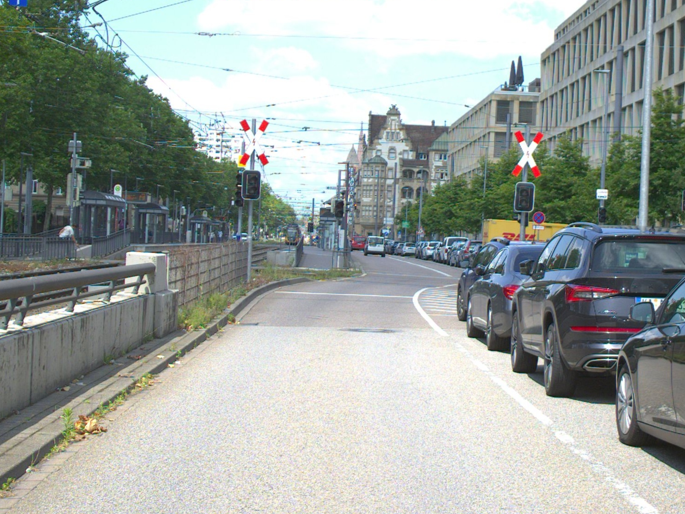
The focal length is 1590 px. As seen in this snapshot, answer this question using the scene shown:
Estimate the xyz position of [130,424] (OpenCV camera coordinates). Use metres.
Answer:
(-1.60, 1.26, 11.95)

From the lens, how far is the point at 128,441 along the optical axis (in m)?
11.1

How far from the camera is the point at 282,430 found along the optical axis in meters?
11.9

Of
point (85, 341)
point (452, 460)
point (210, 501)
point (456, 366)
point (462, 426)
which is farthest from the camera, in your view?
point (456, 366)

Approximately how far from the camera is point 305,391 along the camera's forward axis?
14922mm

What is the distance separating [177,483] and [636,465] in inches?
125

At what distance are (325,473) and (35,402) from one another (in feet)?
10.0

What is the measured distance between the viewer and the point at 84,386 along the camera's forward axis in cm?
1362

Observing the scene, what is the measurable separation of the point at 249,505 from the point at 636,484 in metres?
2.59

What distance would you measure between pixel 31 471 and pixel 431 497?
2.40m

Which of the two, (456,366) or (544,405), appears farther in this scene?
(456,366)

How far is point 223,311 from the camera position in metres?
24.5

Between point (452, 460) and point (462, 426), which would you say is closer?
point (452, 460)

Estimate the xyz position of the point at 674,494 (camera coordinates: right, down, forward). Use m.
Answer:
(1.96, 1.40, 9.40)

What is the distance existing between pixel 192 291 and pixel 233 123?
21460mm

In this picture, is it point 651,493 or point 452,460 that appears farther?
point 452,460

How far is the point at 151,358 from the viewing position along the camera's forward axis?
55.6 feet

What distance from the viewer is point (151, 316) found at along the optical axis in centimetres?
1864

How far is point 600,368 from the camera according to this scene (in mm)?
14255

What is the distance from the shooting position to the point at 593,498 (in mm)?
9179

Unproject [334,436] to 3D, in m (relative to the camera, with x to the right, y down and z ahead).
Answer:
(-0.06, 1.32, 11.76)

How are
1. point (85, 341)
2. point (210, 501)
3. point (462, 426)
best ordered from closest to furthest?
point (210, 501) → point (462, 426) → point (85, 341)

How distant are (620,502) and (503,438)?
2870 mm
